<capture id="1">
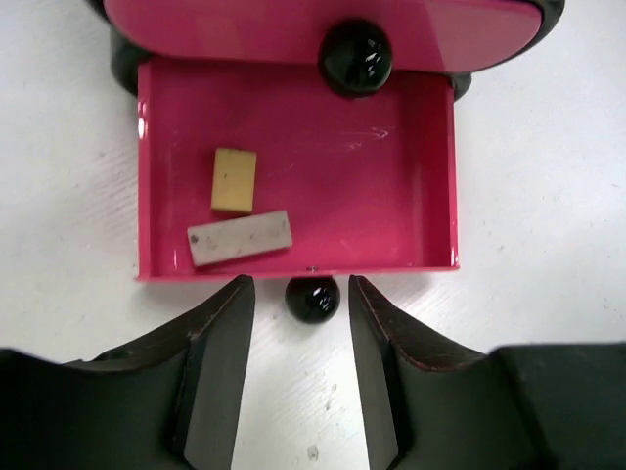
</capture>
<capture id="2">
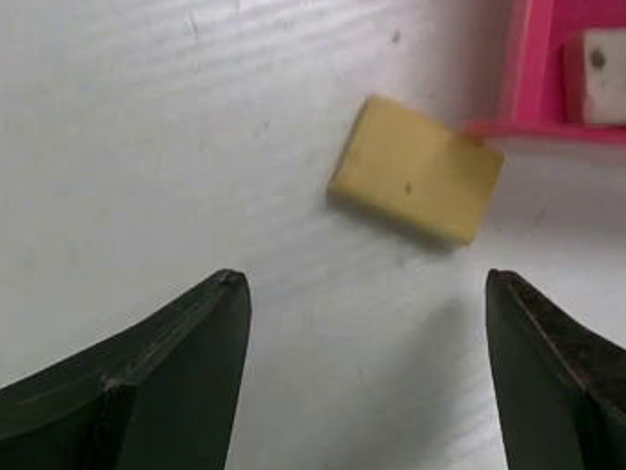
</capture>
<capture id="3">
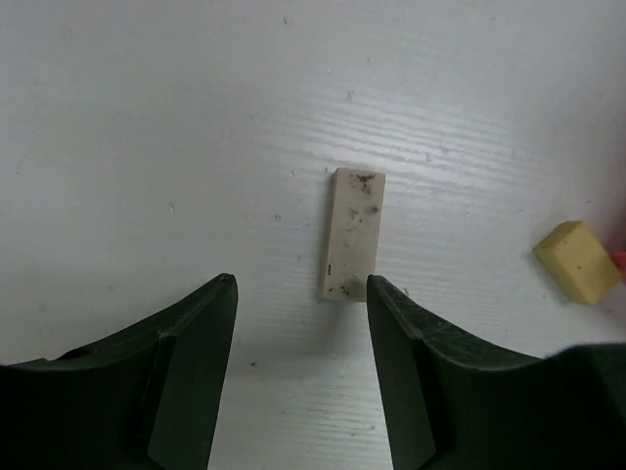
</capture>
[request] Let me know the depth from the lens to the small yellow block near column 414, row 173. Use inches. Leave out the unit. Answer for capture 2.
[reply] 5.8
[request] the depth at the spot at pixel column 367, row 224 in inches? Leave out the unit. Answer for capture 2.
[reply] 6.2
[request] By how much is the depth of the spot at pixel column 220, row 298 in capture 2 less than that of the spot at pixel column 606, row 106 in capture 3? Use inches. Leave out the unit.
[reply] 2.0
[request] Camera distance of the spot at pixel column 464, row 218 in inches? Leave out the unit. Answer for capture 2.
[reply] 5.8
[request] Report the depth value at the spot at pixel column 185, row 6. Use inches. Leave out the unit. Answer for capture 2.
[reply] 6.0
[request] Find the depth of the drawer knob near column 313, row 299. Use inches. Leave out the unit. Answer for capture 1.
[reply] 7.9
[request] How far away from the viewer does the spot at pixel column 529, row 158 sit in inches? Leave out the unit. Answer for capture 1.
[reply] 11.6
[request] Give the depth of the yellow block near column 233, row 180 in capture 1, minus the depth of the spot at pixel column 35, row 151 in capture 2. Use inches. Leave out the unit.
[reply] 2.3
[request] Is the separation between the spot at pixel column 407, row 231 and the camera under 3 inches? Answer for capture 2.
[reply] no
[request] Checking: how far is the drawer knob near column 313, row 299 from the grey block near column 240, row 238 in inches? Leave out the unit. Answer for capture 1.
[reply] 2.0
